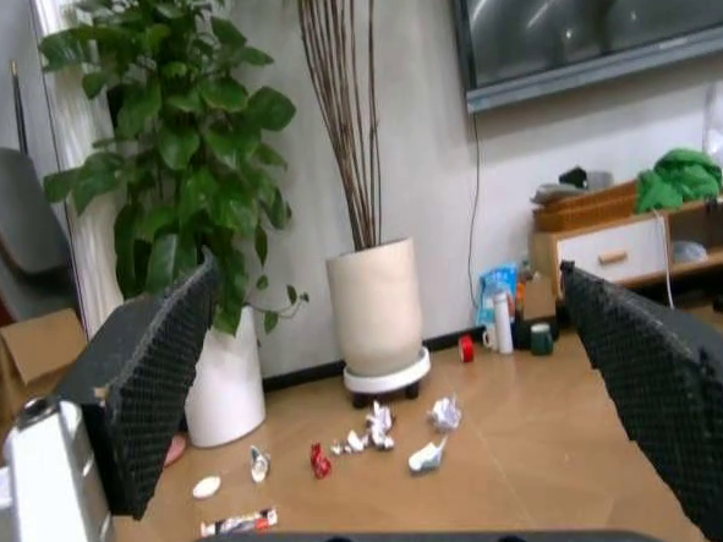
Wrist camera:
Looking at this photo, what's the depth of the wads seen at (430,456)?
(1) 0.81 m (2) 1.17 m
2
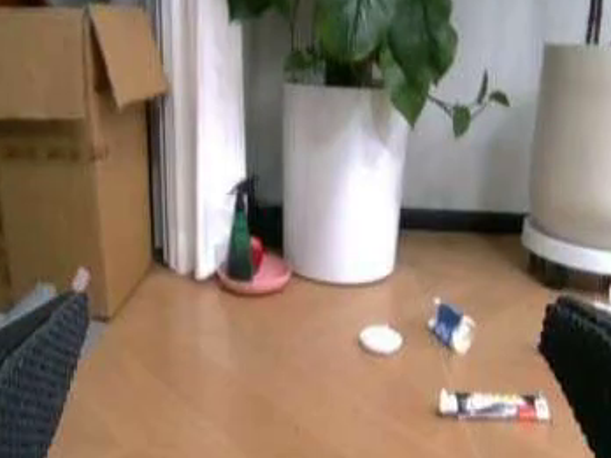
Looking at this photo, what's the depth of the surface at (109,332)?
(1) 1.26 m (2) 0.60 m
1
